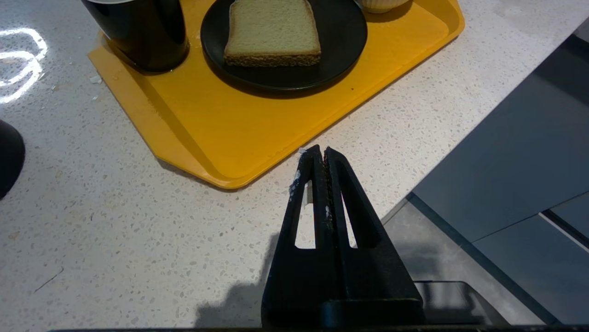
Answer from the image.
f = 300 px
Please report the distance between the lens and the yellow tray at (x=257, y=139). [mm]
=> 329
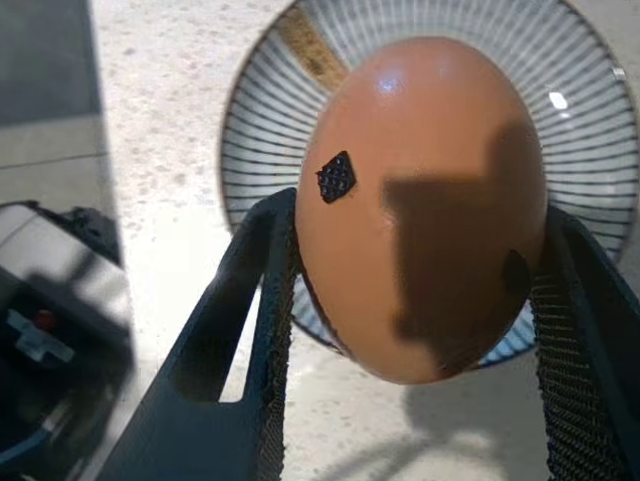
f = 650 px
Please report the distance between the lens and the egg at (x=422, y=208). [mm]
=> 95
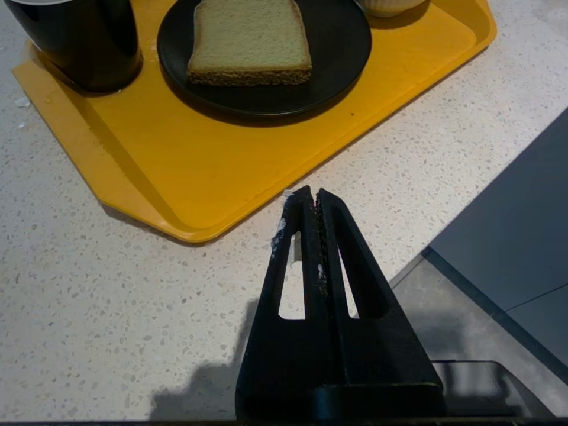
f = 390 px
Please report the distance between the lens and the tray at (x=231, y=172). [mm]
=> 333
